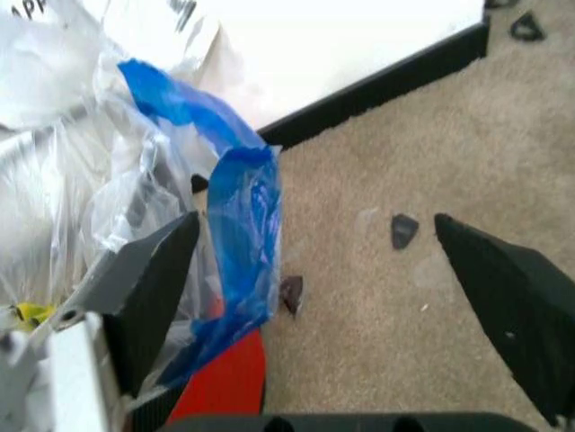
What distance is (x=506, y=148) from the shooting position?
0.40m

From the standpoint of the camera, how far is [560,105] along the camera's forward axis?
0.40 metres

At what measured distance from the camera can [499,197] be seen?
0.37 metres

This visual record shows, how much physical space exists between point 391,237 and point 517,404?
0.19 meters

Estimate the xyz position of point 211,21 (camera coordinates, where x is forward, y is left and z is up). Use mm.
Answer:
(411, 101, 205)

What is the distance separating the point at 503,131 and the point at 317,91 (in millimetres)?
282

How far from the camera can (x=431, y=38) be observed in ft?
1.56

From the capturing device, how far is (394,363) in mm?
323

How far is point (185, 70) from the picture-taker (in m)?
0.39

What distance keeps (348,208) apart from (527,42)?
36.4 cm

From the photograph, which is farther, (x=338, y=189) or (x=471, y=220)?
(x=338, y=189)

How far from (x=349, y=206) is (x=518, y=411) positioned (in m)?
0.26

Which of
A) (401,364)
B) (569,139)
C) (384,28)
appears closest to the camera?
(401,364)

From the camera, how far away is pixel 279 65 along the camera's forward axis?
1.544 feet

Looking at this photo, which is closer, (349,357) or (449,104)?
(349,357)

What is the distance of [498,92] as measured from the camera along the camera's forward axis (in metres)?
0.45

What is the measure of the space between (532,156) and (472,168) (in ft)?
0.23

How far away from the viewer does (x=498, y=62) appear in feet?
1.56

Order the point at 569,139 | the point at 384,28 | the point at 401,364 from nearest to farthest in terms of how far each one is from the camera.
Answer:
the point at 401,364, the point at 569,139, the point at 384,28

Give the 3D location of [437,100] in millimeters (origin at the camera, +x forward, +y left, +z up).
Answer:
(485, -258, 144)

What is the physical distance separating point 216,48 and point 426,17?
330 millimetres

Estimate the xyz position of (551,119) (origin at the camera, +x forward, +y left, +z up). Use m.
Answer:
(0.397, -0.369, 0.099)

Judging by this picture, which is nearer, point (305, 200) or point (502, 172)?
point (502, 172)
